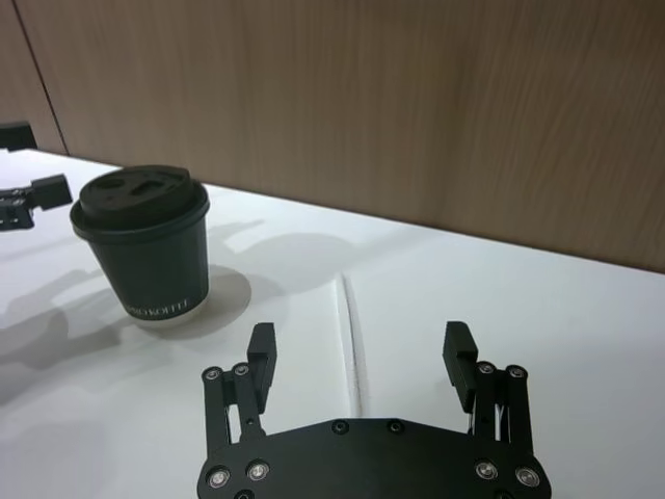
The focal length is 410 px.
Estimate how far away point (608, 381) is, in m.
0.294
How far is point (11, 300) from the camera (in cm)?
34.1
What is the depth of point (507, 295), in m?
0.368
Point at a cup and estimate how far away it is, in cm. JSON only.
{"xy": [139, 215], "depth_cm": 25.3}
